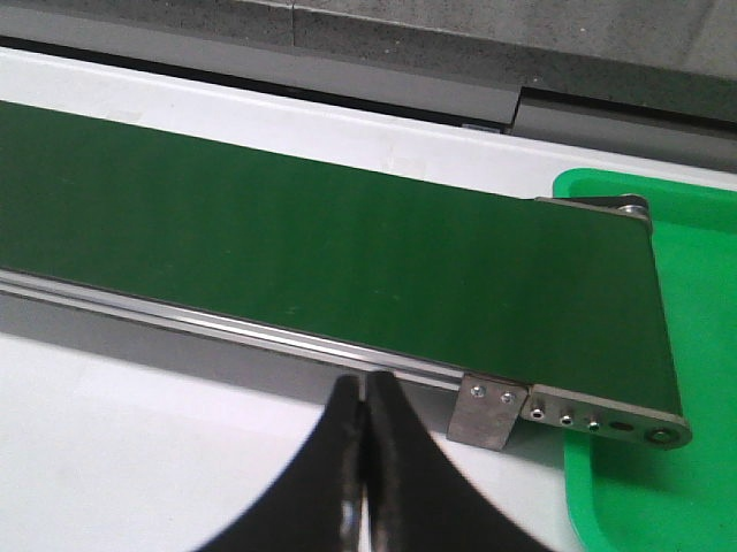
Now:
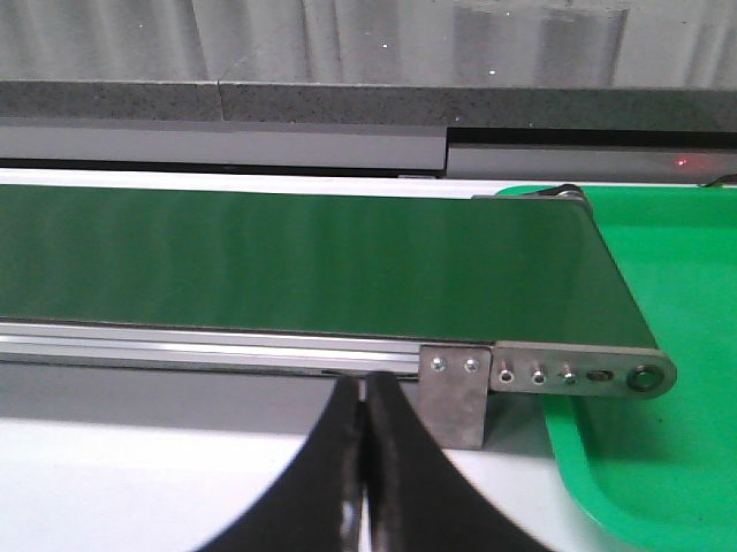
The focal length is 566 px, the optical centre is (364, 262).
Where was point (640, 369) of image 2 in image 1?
[659, 429]
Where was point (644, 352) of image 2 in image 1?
[665, 417]
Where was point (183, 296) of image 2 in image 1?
[256, 285]
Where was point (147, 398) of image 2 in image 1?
[215, 353]
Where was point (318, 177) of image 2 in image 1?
[381, 115]
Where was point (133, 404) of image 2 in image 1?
[202, 357]
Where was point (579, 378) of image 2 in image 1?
[602, 425]
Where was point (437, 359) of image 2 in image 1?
[477, 387]
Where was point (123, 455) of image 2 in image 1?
[195, 408]
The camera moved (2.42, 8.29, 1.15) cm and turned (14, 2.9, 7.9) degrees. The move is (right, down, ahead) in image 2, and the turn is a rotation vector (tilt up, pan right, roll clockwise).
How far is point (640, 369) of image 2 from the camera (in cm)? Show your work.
In image 1: (659, 429)
Lens distortion: small
Without the rotation = (659, 429) rotated by (-14, -2.9, -7.9) degrees = (682, 541)
Disparity in y = 541 - 369 = 172 px
Pixels from centre = 541 - 262 = 279 px
Depth = (focal length * move down - pixels from centre * move ahead) / disparity = (566 * 8.29 - 279 * 1.15) / 172 = (4692.14 - 320.85) / 172 = 4371.29 / 172 = 25.4 cm
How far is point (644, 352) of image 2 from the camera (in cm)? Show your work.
In image 1: (665, 417)
Lens distortion: small
Without the rotation = (665, 417) rotated by (-14, -2.9, -7.9) degrees = (684, 526)
Disparity in y = 526 - 352 = 174 px
Pixels from centre = 526 - 262 = 264 px
Depth = (focal length * move down - pixels from centre * move ahead) / disparity = (566 * 8.29 - 264 * 1.15) / 174 = (4692.14 - 303.6) / 174 = 4388.54 / 174 = 25.2 cm
